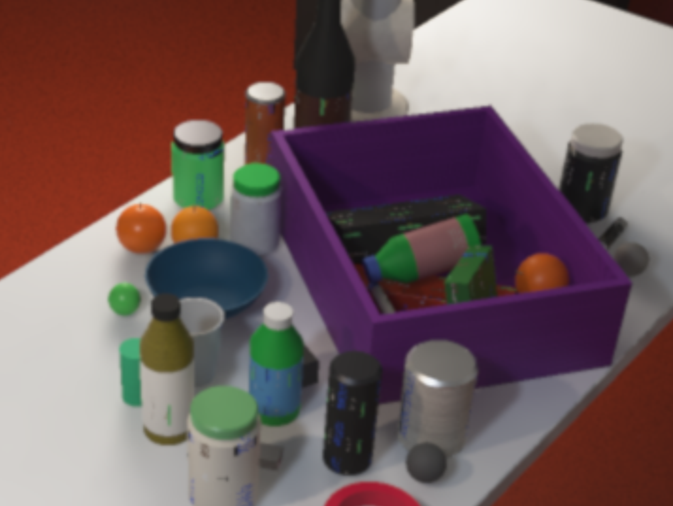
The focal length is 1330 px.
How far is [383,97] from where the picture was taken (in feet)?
6.344

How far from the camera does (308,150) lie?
1.738 meters

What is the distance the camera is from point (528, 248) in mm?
1716

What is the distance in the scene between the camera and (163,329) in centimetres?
133.5

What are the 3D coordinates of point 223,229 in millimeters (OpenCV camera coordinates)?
(-148, -31, 1746)

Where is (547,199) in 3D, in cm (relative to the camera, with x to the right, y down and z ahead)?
(25.4, -6.4, 164.9)

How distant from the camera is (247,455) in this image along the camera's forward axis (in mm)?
1285

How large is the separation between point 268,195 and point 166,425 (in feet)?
1.219

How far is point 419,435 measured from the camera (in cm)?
140.1

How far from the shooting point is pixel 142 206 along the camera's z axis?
1.672 metres

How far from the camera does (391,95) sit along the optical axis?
195.1cm

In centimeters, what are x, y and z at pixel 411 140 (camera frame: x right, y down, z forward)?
(9.8, -14.6, 178.1)

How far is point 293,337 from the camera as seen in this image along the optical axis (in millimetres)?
1398
